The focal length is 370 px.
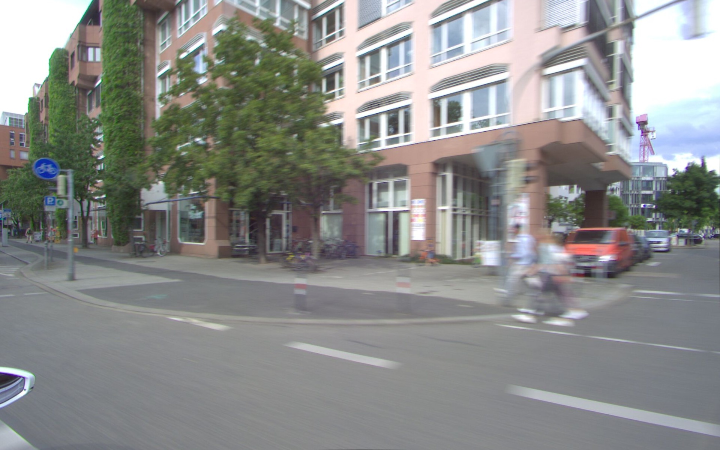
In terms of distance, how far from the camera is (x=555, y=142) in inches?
571

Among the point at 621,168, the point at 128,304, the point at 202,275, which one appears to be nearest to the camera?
the point at 128,304

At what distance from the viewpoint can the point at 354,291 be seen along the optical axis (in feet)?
32.1

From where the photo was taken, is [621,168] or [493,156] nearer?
[493,156]

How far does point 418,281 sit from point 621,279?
780 centimetres

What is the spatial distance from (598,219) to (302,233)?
20.6 meters

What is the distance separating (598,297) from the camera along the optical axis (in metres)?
9.32

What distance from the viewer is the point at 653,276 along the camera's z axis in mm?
14239

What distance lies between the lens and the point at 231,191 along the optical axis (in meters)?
17.2

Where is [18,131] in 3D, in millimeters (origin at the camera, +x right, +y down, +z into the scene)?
(-72266, -20360, 77886)

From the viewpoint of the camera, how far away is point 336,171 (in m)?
11.9

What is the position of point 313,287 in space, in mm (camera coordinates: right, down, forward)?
(-1341, 1513, 10453)

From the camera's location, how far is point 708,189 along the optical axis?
1696 inches

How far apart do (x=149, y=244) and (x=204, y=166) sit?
13889mm

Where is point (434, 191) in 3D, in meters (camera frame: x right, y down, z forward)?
(3.75, -1.96, 18.59)

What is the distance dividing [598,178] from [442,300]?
802 inches

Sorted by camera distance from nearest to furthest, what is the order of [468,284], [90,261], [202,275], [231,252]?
[468,284] < [202,275] < [90,261] < [231,252]

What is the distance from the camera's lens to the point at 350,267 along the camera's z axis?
650 inches

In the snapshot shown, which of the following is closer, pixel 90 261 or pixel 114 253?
pixel 90 261

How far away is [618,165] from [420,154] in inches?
465

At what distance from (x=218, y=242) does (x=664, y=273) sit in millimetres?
20763

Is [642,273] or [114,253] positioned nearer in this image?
[642,273]

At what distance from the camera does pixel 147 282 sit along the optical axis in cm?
1127
